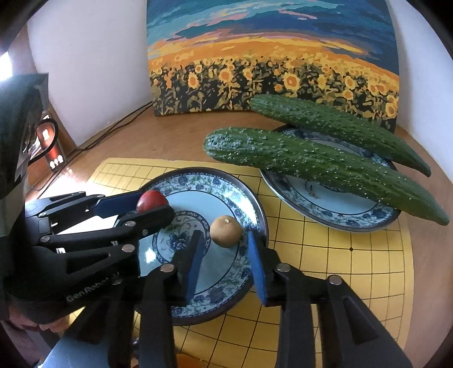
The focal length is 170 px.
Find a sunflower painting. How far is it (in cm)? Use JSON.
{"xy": [269, 62], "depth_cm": 21.9}
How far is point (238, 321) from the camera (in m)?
0.100
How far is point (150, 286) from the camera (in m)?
0.060
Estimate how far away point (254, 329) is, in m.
0.094
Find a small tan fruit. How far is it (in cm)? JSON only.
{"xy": [225, 231], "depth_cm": 12.3}
